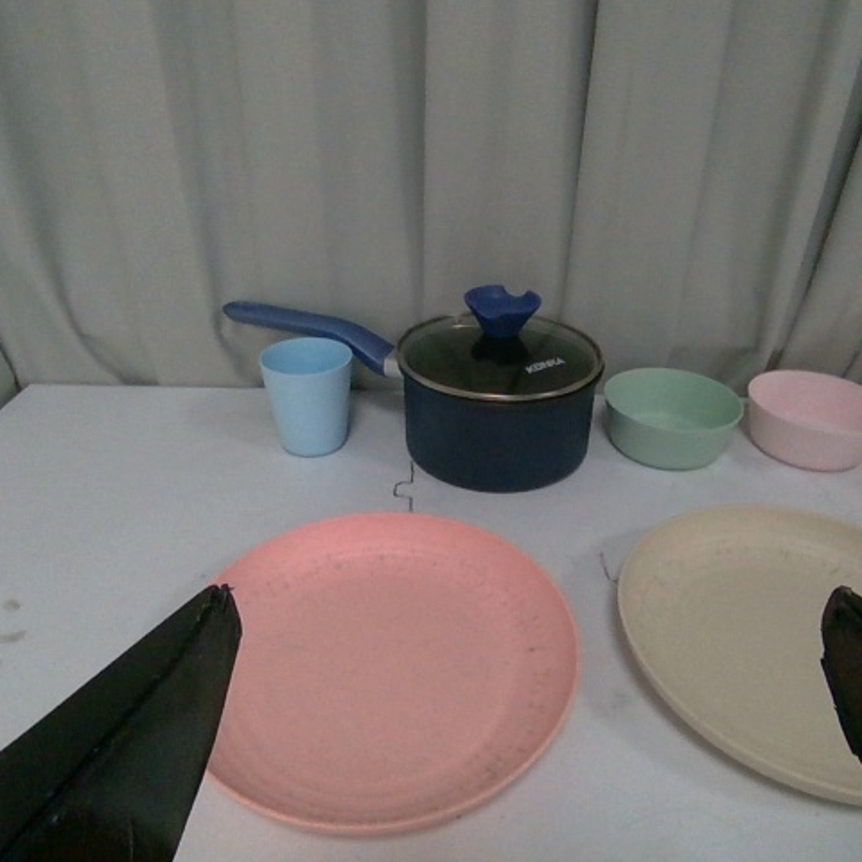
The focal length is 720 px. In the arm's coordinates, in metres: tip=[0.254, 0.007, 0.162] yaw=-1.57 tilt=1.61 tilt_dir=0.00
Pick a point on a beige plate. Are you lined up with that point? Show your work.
Beige plate: pixel (774, 636)
Where the gripper would land if lowered vertically: below the image
Error right in the image: about 0.201 m
Error up in the image: about 0.254 m
Image right, in the arm's axes = (cos(yaw), sin(yaw)) = (cos(-1.57), sin(-1.57)) = (0.001, -1.000)
Image up, in the arm's axes = (-sin(yaw), cos(yaw)) = (1.000, 0.001)
Move = error right * image right + error up * image up = 0.201 * (0.001, -1.000) + 0.254 * (1.000, 0.001) = (0.254, -0.201) m
Target = tip + move = (0.254, 0.007) + (0.254, -0.201) = (0.508, -0.194) m
Distance to move = sqrt(0.254^2 + (-0.201)^2) = 0.324 m
Lined up (within 0.02 m)? 0.324 >= 0.02, so no
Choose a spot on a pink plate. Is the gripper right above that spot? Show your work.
Pink plate: pixel (388, 667)
Where the gripper would land if lowered vertically: below the image
Error right in the image: about -0.036 m
Error up in the image: about 0.229 m
Image right, in the arm's axes = (cos(yaw), sin(yaw)) = (cos(-1.57), sin(-1.57)) = (0.001, -1.000)
Image up, in the arm's axes = (-sin(yaw), cos(yaw)) = (1.000, 0.001)
Move = error right * image right + error up * image up = -0.036 * (0.001, -1.000) + 0.229 * (1.000, 0.001) = (0.229, 0.036) m
Target = tip + move = (0.254, 0.007) + (0.229, 0.036) = (0.483, 0.043) m
Distance to move = sqrt(0.229^2 + 0.036^2) = 0.232 m
Lined up (within 0.02 m)? 0.232 >= 0.02, so no
